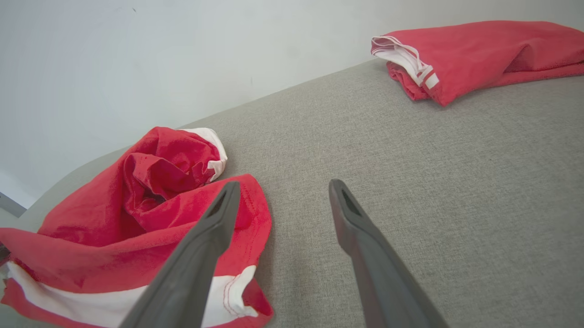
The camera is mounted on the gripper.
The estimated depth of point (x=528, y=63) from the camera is 21.3 cm.
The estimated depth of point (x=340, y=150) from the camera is 22.7 cm.
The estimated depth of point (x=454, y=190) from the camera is 16.2 cm.
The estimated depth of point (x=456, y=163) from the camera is 17.6 cm.
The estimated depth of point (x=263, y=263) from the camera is 17.1 cm.
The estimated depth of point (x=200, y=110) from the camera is 64.9 cm.
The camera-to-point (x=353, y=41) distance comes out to 52.5 cm.
